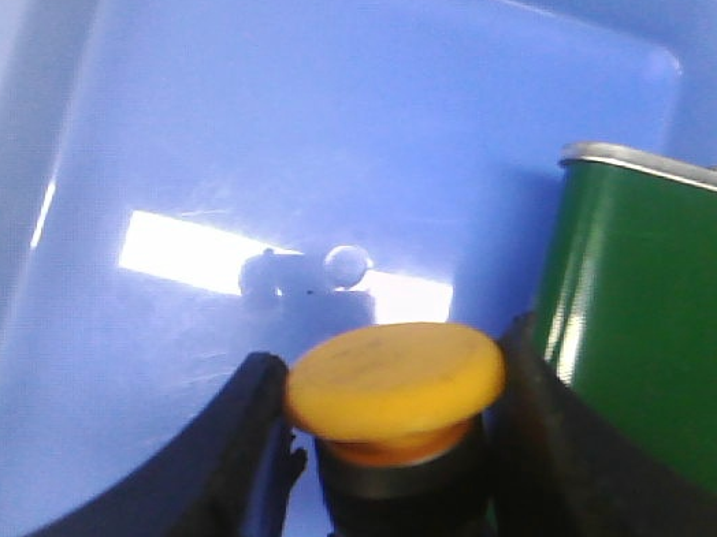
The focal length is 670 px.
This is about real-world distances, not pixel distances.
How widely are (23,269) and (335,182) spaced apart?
4.36 inches

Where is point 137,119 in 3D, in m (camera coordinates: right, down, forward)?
(-0.078, -0.053, 0.241)

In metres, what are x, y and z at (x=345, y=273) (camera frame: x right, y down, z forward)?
(-0.005, 0.002, 0.245)

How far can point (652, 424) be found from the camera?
0.609 ft

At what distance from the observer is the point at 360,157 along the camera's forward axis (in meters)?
0.246

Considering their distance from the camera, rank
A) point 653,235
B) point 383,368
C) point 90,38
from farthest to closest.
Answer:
point 90,38 → point 653,235 → point 383,368

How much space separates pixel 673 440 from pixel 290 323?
0.424 feet

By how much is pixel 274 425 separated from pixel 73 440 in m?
0.158

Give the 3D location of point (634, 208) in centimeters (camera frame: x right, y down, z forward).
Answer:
(7.7, -1.7, 18.4)

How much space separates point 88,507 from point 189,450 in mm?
15

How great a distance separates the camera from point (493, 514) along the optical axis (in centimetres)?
12.2

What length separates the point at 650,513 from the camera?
7.1cm

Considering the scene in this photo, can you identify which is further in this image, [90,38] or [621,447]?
[90,38]

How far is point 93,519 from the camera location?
7.4 centimetres

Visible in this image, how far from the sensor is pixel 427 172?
0.812 feet

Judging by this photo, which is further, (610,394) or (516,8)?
(516,8)

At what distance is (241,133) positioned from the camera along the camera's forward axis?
244mm

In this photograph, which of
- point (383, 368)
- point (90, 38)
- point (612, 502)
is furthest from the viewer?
point (90, 38)

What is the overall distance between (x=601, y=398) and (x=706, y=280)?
4.5 centimetres

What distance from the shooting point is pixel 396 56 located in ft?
0.813

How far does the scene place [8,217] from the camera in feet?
0.758

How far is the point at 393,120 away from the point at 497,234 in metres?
0.057

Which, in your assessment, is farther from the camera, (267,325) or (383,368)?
(267,325)
